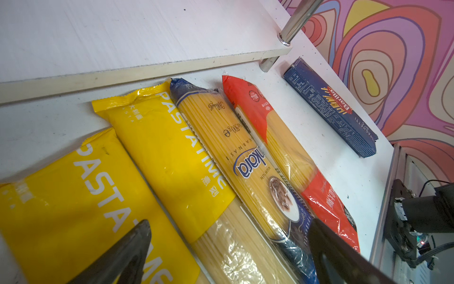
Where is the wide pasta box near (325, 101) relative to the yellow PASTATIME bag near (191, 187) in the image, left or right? Right.
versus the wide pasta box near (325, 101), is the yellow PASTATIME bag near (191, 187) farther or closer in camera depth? Closer.
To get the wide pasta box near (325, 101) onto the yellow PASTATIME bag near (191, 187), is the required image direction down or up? Down.
